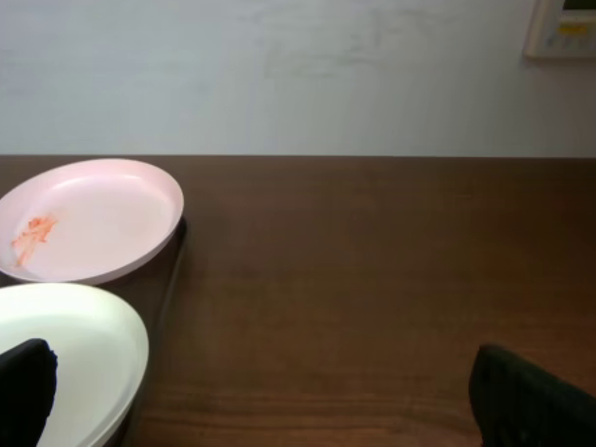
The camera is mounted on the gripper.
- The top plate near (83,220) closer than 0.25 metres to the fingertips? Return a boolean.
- False
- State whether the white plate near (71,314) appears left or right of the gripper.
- Should be left.
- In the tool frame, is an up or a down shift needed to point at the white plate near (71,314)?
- Shift down.
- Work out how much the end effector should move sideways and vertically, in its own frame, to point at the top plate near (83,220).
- Move the gripper 0.187 metres left and 0.134 metres down.
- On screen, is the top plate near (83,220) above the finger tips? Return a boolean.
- True.
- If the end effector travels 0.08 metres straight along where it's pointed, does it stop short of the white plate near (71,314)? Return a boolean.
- True
